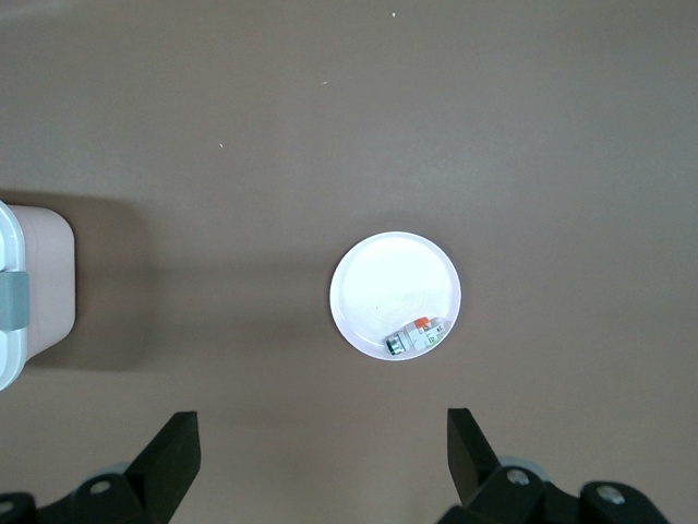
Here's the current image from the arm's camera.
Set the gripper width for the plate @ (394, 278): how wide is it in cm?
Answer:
18.4 centimetres.
